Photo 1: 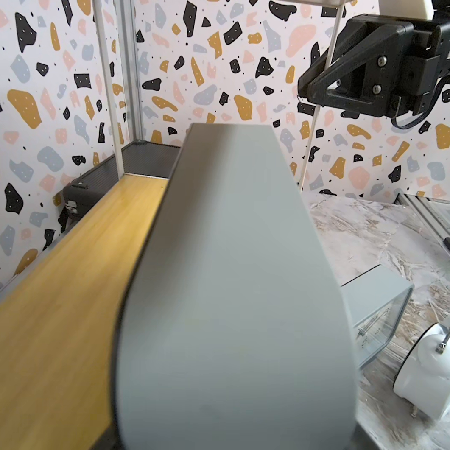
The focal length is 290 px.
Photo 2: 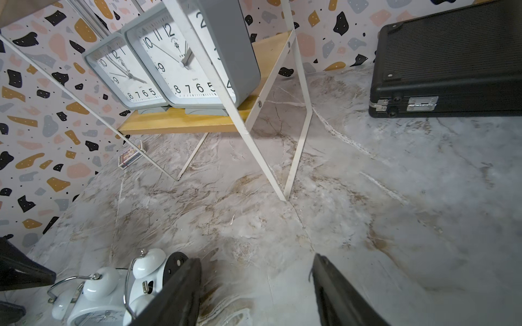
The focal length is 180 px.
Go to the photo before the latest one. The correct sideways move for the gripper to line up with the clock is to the right.
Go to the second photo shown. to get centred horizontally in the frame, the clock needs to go right.
